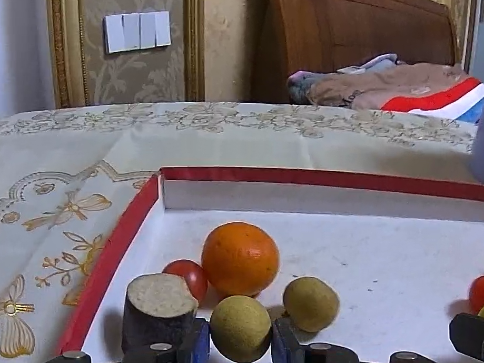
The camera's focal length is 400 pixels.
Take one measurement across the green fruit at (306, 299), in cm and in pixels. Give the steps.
Real size ≈ 3.0 cm
Endpoints: (289, 283), (330, 323)
Size in the image = √((330 − 289)² + (323 − 283)²) = 57 px
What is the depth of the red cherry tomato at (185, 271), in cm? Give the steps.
Real size ≈ 2.4 cm
Endpoints: (172, 261), (207, 290)
Size in the image = √((207 − 172)² + (290 − 261)²) = 45 px
Depth = focal length × real size ÷ size in the image = 400 × 2.4 ÷ 45 = 21.3 cm
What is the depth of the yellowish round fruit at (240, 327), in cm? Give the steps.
Real size ≈ 2.6 cm
Endpoints: (240, 295), (240, 362)
Size in the image = 362 − 295 = 67 px
Depth = focal length × real size ÷ size in the image = 400 × 2.6 ÷ 67 = 15.5 cm
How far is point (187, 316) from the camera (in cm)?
17.1
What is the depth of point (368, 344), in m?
0.195
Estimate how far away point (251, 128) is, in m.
0.473
